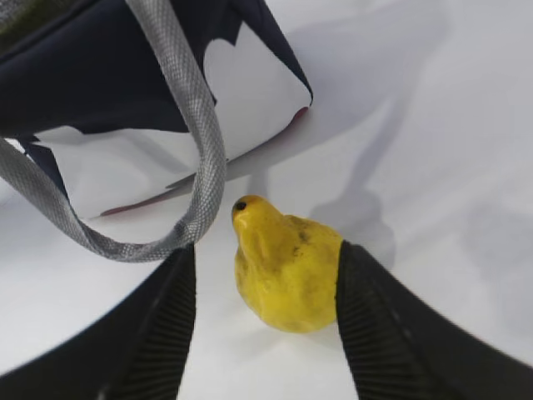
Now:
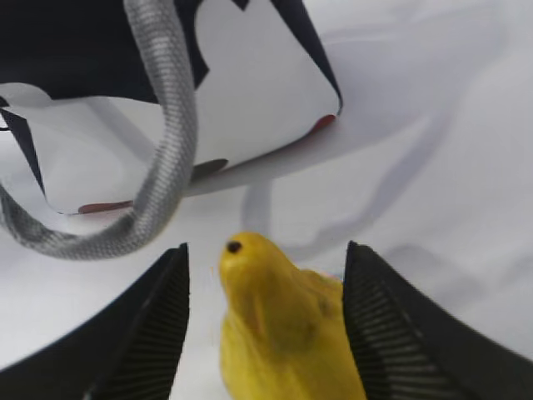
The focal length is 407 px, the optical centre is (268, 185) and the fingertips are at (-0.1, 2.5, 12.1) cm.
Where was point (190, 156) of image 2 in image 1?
[222, 176]
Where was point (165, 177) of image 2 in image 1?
[207, 195]
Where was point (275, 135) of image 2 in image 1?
[262, 132]
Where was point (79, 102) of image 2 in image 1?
[116, 136]
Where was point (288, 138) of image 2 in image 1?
[273, 133]
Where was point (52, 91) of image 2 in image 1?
[84, 128]
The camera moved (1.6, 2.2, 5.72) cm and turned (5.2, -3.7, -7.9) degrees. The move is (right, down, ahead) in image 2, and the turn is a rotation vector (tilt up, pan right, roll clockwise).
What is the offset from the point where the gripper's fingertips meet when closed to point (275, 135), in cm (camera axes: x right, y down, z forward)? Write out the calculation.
Same point in image 1: (262, 132)
Lens distortion: small
With the camera's turn undone = (262, 132) rotated by (-5.2, 3.7, 7.9) degrees = (293, 171)
Disparity in y = 171 - 135 = 36 px
Pixels from centre = 171 - 185 = -14 px
Depth = (focal length * move down - pixels from centre * move ahead) / disparity = (407 * 2.2 - (-14) * 5.72) / 36 = (895.4 - (-80.08)) / 36 = 975.48 / 36 = 27.1 cm
Right of the camera = (x - centre x) * depth / focal length = (275 - 268) * 27.1 / 407 = 0.5 cm
Down from the camera = (y - centre y) * depth / focal length = (135 - 185) * 27.1 / 407 = -3.3 cm
From the fingertips = (right, down, depth) - fingertips = (0.5, -3.3, 27.1) - (-0.1, 2.5, 12.1) = (0.6, -5.8, 15.0) cm
Between the fingers? no
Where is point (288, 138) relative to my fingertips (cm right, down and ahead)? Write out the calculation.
Same point in image 1: (273, 133)
Lens distortion: small
With the camera's turn undone = (273, 133) rotated by (-5.2, 3.7, 7.9) degrees = (304, 173)
Disparity in y = 173 - 138 = 35 px
Pixels from centre = 173 - 185 = -12 px
Depth = (focal length * move down - pixels from centre * move ahead) / disparity = (407 * 2.2 - (-12) * 5.72) / 35 = (895.4 - (-68.64)) / 35 = 964.04 / 35 = 27.5 cm
Right of the camera = (x - centre x) * depth / focal length = (288 - 268) * 27.5 / 407 = 1.4 cm
Down from the camera = (y - centre y) * depth / focal length = (138 - 185) * 27.5 / 407 = -3.2 cm
From the fingertips = (right, down, depth) - fingertips = (1.4, -3.2, 27.5) - (-0.1, 2.5, 12.1) = (1.5, -5.7, 15.4) cm
Between the fingers? no
